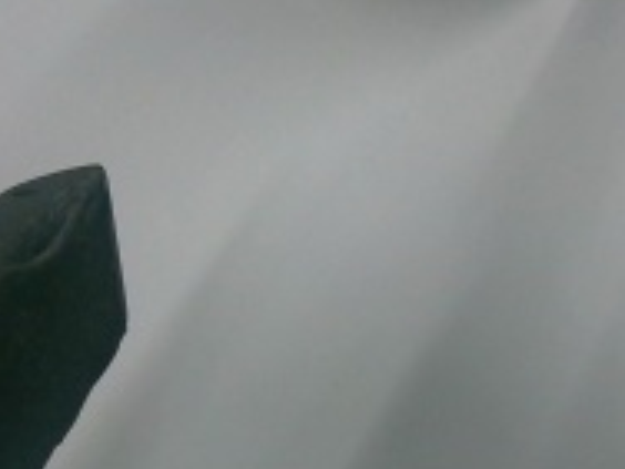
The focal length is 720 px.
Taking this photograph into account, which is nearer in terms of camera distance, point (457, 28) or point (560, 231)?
point (560, 231)

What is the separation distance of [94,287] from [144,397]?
0.063 metres

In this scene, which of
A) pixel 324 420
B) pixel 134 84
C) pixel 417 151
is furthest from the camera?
pixel 134 84

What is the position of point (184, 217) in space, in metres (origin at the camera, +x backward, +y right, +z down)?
(-0.166, -0.029, -0.004)

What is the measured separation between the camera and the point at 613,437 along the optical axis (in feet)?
0.378

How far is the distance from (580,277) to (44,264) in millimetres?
94

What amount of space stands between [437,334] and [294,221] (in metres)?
0.042

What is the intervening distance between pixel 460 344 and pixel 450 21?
0.084 meters

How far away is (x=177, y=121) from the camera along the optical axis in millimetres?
183

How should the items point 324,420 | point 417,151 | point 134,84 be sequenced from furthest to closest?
point 134,84 → point 417,151 → point 324,420

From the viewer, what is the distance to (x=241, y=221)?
0.161 metres

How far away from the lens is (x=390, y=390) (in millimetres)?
131

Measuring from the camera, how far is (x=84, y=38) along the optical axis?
21.1 centimetres

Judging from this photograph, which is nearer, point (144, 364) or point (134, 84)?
point (144, 364)

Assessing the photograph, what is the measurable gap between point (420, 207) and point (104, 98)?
0.095 m

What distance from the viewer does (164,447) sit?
5.46 inches

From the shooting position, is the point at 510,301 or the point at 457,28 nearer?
the point at 510,301

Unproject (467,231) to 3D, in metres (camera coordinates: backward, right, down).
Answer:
(-0.143, 0.031, -0.001)

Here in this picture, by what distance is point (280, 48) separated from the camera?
0.612 feet

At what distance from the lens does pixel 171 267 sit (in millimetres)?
160

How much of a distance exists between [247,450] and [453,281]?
0.164 ft

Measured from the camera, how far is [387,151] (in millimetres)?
159

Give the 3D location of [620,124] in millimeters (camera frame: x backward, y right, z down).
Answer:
(-145, 64, -23)
